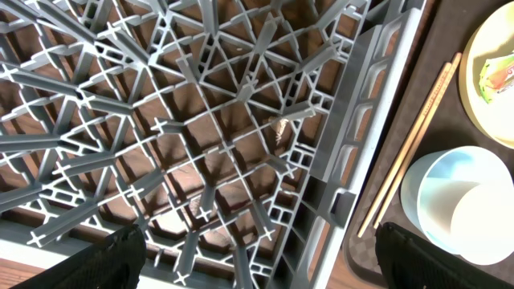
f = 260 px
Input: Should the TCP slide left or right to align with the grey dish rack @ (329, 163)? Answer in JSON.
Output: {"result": "right"}
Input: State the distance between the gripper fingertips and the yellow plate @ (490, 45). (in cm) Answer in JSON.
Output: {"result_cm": 39.6}
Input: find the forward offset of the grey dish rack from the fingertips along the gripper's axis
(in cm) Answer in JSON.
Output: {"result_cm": 15.3}
